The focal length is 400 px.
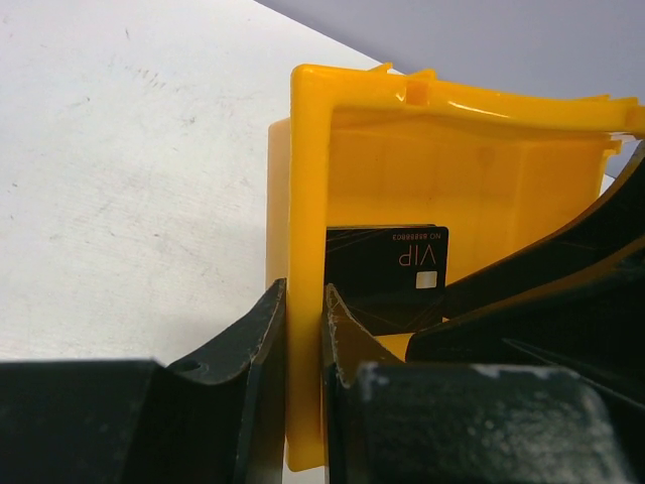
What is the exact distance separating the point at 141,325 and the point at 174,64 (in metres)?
0.31

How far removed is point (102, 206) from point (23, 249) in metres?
0.07

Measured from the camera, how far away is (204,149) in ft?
1.32

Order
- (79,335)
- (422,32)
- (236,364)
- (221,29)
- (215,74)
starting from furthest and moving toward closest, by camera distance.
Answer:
(422,32) > (221,29) > (215,74) > (79,335) > (236,364)

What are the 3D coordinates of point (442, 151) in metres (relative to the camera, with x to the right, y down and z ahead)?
(0.062, -0.048, 0.200)

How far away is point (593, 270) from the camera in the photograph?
0.394ft

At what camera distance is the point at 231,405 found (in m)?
0.05

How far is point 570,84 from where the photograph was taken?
688mm

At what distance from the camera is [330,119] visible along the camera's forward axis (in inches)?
4.24

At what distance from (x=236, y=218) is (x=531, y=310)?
0.29m

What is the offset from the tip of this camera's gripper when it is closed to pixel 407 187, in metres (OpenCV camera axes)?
(0.049, -0.047, 0.050)

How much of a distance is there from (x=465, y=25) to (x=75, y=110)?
22.40 inches

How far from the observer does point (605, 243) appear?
0.17m

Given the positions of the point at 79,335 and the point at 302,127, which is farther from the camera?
the point at 79,335

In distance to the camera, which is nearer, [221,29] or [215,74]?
[215,74]

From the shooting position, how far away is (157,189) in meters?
0.36

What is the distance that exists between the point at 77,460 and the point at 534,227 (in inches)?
9.31

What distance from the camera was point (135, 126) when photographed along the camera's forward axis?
0.38 m

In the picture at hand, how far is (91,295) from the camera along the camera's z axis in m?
0.29

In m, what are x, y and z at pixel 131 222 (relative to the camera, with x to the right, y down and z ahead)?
(-0.158, -0.020, 0.331)

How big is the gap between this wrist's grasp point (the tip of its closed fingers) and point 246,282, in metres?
0.21

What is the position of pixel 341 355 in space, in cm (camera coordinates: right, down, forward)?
(0.4, 2.3, 8.2)

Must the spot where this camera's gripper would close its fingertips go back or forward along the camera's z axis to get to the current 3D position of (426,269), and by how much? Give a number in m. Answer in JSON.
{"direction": "forward", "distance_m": 0.048}

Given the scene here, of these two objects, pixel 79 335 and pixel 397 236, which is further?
pixel 79 335

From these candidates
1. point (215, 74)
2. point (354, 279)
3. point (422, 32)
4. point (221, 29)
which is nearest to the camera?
point (354, 279)

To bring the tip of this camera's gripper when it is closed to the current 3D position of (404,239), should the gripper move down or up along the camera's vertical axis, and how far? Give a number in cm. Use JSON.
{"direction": "up", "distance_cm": 2.0}

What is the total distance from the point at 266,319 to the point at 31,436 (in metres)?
0.08
